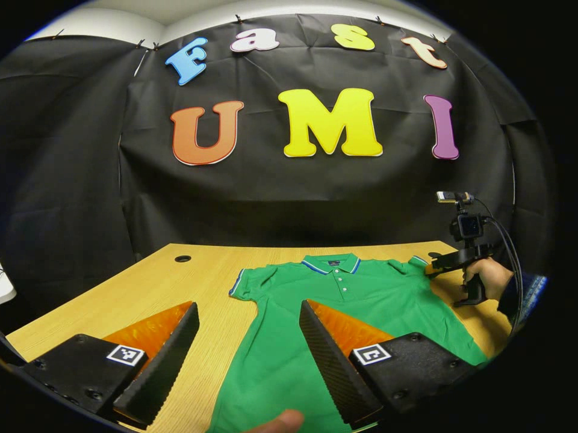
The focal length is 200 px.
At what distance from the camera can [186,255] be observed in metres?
0.620

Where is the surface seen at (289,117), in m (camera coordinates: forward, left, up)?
(0.653, -0.020, 0.429)

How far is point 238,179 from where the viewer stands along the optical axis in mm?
691

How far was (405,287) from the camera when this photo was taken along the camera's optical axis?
1.240 feet

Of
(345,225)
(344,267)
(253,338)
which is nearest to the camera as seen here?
(253,338)

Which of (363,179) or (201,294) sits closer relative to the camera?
(201,294)

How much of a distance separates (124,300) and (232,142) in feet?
2.304

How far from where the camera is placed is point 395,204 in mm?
707

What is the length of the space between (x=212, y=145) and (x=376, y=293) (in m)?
0.776

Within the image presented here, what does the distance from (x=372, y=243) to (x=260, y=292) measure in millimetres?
531

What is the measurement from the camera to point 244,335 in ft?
0.890

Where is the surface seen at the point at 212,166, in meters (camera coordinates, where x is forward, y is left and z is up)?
(0.683, 0.292, 0.225)

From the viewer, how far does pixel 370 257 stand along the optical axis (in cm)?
58.1

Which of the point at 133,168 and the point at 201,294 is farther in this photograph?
the point at 133,168

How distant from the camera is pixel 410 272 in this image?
442 millimetres

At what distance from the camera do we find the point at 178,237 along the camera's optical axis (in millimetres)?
746

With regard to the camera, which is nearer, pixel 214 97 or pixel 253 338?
pixel 253 338

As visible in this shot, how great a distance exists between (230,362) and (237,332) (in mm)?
74

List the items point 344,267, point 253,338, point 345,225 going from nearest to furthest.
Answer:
1. point 253,338
2. point 344,267
3. point 345,225

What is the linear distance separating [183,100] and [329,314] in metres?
0.984

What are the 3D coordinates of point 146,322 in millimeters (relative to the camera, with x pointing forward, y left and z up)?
(70, 76, -68)

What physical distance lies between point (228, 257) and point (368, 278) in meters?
0.444

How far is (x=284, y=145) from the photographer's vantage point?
0.674m
